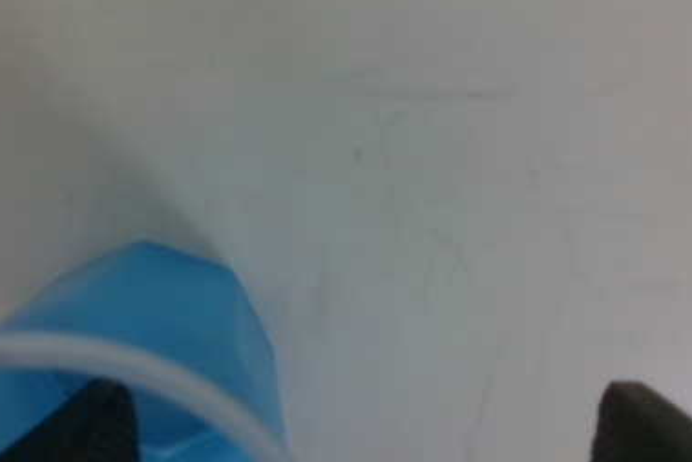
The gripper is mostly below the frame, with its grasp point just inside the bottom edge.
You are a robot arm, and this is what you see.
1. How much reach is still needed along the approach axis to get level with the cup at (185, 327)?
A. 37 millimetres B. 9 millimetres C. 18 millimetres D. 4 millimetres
A
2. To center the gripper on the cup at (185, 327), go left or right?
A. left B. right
A
